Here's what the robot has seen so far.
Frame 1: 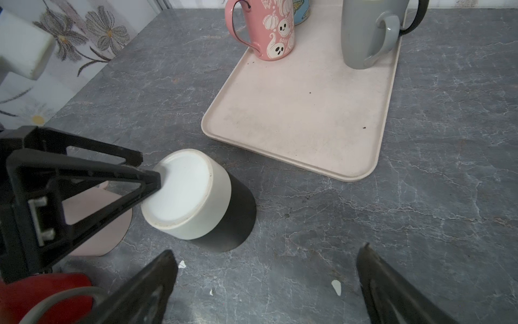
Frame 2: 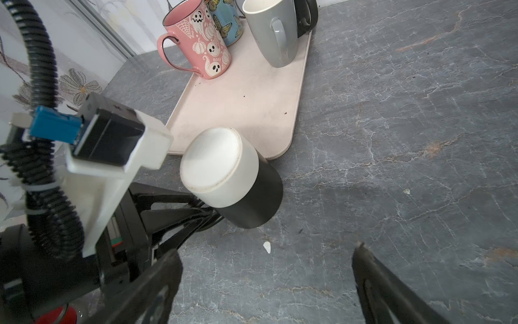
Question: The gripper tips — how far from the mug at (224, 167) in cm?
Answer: 7.9 centimetres

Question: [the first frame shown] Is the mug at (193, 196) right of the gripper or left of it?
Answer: left

